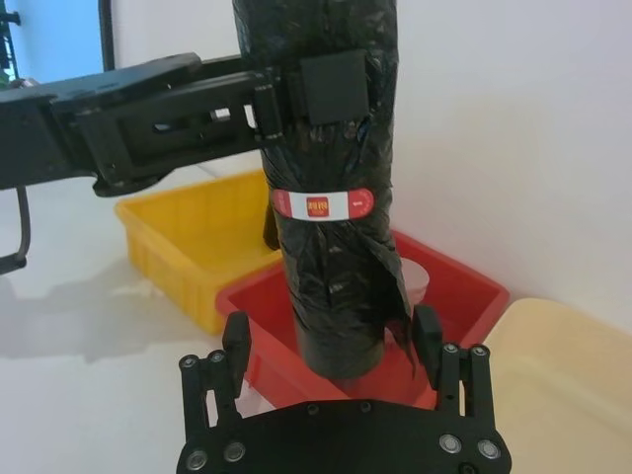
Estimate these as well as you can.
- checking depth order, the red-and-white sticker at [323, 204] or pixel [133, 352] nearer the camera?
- The red-and-white sticker at [323, 204] is the nearer one.
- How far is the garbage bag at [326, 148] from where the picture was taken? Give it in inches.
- The garbage bag at [326, 148] sits about 4.7 inches away.
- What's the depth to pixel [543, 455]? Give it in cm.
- 31.8 centimetres or so.
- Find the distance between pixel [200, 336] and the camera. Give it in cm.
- Maybe 36.3 centimetres.
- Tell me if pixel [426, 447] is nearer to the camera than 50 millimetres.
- no
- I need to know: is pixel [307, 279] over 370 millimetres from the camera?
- no
